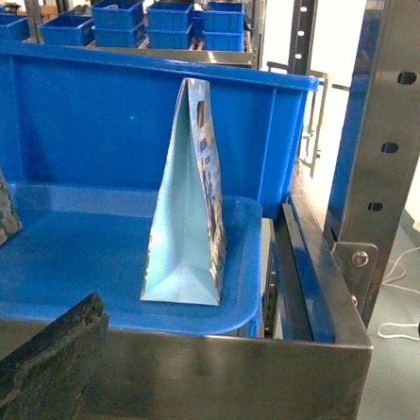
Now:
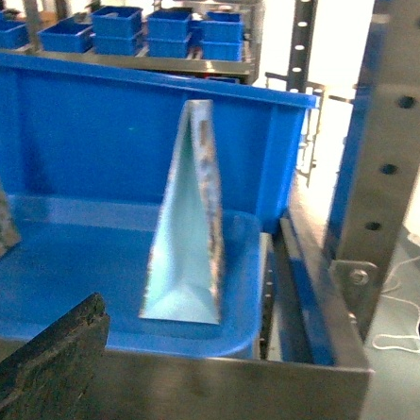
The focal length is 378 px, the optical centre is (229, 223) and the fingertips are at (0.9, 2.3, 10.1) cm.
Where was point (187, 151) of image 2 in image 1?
[185, 133]
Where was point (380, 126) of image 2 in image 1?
[380, 103]
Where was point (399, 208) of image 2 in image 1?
[400, 187]
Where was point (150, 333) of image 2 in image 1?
[150, 313]
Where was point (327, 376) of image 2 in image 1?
[328, 353]
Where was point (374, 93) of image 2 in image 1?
[373, 69]
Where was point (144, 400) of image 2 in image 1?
[146, 379]
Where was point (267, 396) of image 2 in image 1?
[269, 375]
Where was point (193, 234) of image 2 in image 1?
[192, 217]
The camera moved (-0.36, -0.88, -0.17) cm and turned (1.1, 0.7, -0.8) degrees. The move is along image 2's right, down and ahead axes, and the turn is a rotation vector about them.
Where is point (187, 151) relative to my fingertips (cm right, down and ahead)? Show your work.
Match in image 1: (185, 133)
Lens distortion: small, but the shift is too small to rely on once the turn is undone
Depth by eye ≈ 26.7 cm
Right of the camera = (x - centre x) * depth / focal length = (187 - 229) * 26.7 / 378 = -3.0 cm
Down from the camera = (y - centre y) * depth / focal length = (151 - 223) * 26.7 / 378 = -5.1 cm
Offset = (right, down, depth) - fingertips = (-3.0, -5.1, 26.7) - (0.9, 2.3, 10.1) = (-3.9, -7.4, 16.6) cm
Would the fingertips close on that exact spot? no
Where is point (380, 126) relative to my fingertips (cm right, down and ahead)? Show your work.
Match in image 1: (380, 103)
Lens distortion: small, but the shift is too small to rely on once the turn is undone
Depth by eye ≈ 27.0 cm
Right of the camera = (x - centre x) * depth / focal length = (380 - 229) * 27.0 / 378 = 10.8 cm
Down from the camera = (y - centre y) * depth / focal length = (126 - 223) * 27.0 / 378 = -6.9 cm
Offset = (right, down, depth) - fingertips = (10.8, -6.9, 27.0) - (0.9, 2.3, 10.1) = (9.9, -9.2, 16.9) cm
Would the fingertips close on that exact spot? no
